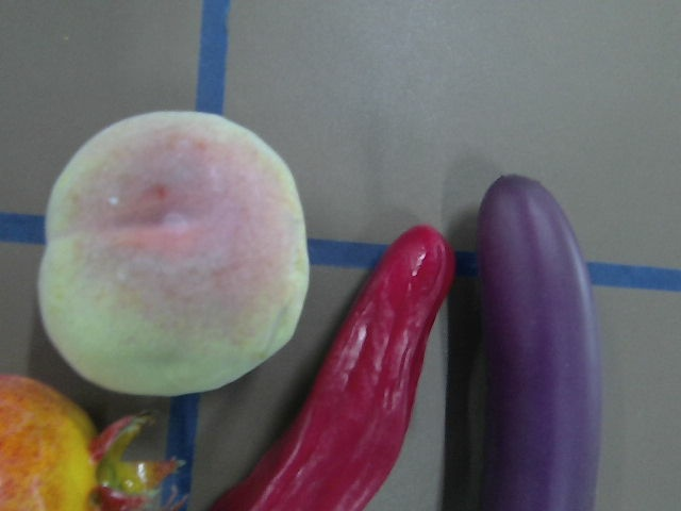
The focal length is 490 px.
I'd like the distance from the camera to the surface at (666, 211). 22.1 centimetres
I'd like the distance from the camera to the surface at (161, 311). 11.3 centimetres
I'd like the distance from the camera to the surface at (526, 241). 17.8 centimetres
